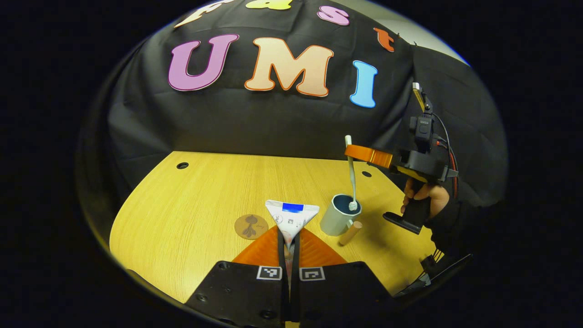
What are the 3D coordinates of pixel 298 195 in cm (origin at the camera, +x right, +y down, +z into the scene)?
(2.1, 9.5, 41.2)

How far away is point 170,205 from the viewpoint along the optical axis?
0.274 m

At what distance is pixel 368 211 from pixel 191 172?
1.991ft

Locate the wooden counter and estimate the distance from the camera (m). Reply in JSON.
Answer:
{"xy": [191, 205], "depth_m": 0.297}

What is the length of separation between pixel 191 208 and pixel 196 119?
446 millimetres

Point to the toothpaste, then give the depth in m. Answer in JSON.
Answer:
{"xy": [291, 216], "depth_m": 0.128}

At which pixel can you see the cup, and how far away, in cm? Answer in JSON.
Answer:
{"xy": [338, 218], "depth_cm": 26.4}

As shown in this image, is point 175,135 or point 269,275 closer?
point 269,275

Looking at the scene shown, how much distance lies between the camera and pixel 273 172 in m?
0.515

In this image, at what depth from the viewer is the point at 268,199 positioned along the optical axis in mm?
378

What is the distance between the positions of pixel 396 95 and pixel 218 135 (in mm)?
993

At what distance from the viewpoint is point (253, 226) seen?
0.281 meters

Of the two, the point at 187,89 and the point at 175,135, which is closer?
the point at 187,89

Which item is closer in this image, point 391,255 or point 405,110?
point 391,255

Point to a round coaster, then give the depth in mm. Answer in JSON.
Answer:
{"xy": [251, 226], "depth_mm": 280}

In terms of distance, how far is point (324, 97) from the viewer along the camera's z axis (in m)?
0.562

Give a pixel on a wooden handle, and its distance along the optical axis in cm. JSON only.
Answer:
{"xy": [350, 233], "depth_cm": 23.6}

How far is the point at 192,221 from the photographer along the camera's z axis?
25.5cm

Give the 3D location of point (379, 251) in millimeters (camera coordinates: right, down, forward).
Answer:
(207, 226, 237)

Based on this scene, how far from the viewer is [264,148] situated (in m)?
0.662

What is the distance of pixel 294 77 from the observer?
501 mm

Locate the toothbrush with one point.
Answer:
[350, 175]

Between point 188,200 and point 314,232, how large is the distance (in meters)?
0.330
